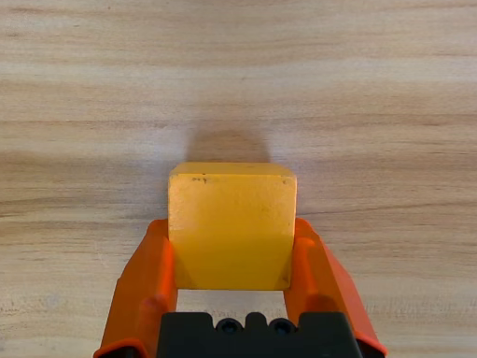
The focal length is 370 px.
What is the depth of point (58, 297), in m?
0.182
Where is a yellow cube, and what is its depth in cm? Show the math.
Pixel: (231, 209)
Opposite edges: (168, 224), (293, 227)
Apparent size = sqrt((293 - 168)^2 + (227 - 224)^2) = 125 px
Real size ≈ 4.0 cm
Depth = focal length * real size / apparent size = 370 * 4.0 / 125 = 11.8 cm
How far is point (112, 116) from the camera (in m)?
0.156
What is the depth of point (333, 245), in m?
0.174
